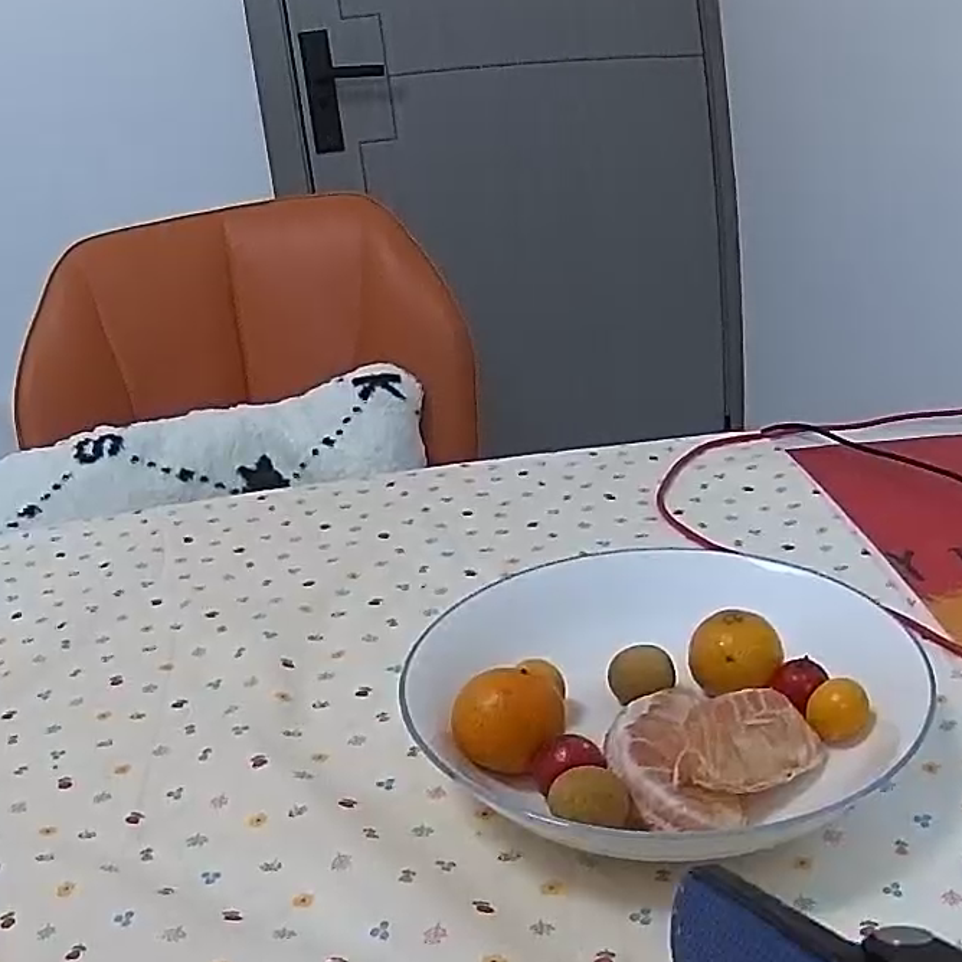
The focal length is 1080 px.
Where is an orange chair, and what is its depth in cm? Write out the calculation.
Position in the image: (249, 326)
Edges: (32, 315), (468, 330)
Size in the image = √((468 - 32)² + (330 - 315)²) = 436 px
True size ≈ 45.6 cm
Depth = focal length × true size / size in the image = 1080 × 45.6 / 436 = 113.0 cm
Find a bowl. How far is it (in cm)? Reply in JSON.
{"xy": [581, 599], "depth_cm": 47.6}
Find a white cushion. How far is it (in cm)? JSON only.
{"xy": [206, 455], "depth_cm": 103.8}
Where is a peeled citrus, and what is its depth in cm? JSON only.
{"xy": [717, 755], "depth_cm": 35.0}
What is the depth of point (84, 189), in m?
1.917
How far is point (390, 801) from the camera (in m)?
0.414
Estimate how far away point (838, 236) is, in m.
1.478
